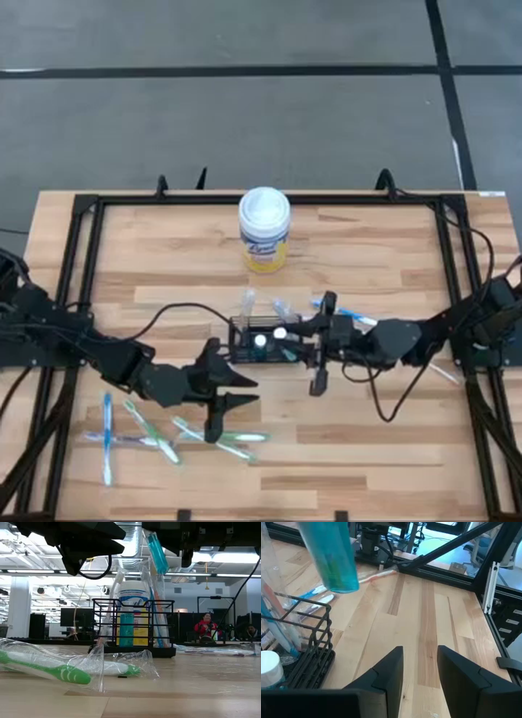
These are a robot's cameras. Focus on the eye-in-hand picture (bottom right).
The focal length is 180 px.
gripper-frame offset to the white-capped tube at pixel column 263, row 668 (inches; positive means left and up and forward): (+5, -1, +1)
